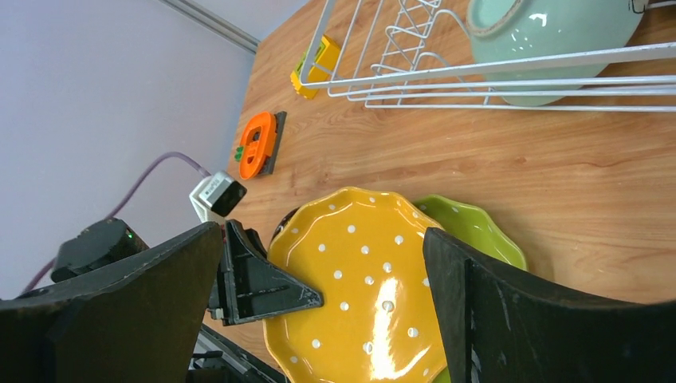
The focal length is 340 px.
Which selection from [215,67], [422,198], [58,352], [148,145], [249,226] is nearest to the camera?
[58,352]

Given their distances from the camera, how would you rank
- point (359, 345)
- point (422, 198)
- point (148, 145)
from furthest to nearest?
point (148, 145) → point (422, 198) → point (359, 345)

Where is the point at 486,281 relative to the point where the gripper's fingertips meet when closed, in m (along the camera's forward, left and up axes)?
(-0.065, -0.044, -0.005)

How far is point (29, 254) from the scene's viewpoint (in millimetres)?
631

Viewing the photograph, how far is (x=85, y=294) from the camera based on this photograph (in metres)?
0.073

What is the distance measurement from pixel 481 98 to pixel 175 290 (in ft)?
1.082

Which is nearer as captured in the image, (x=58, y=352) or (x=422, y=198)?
(x=58, y=352)

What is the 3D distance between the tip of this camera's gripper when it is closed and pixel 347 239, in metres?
0.185

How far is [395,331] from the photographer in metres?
0.286

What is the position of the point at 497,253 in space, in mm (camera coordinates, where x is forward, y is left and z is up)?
(273, -130, -51)

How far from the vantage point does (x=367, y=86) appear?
19.31 inches

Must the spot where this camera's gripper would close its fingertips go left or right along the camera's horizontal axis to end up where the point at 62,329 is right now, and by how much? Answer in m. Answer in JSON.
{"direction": "left", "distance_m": 0.046}

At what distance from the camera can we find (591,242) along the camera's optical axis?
238 millimetres

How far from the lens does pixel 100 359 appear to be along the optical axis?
0.074 meters

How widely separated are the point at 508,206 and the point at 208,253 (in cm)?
25.2

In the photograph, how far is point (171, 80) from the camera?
2.647 ft

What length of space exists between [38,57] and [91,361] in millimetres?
842

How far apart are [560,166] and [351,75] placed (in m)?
0.345

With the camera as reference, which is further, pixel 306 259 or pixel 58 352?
pixel 306 259

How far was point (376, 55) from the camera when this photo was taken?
19.53 inches

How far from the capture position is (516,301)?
7.1 centimetres

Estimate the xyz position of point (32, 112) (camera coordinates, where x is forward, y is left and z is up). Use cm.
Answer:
(64.9, 58.0, 14.9)

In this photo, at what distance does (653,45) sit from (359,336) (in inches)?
10.68

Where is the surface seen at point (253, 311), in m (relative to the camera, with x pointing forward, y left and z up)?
(0.324, 0.077, -0.116)

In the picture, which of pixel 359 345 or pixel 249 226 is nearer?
pixel 359 345

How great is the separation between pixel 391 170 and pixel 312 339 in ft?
0.676

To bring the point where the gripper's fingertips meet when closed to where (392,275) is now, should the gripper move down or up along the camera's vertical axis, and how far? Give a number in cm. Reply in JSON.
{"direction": "down", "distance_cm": 5.8}
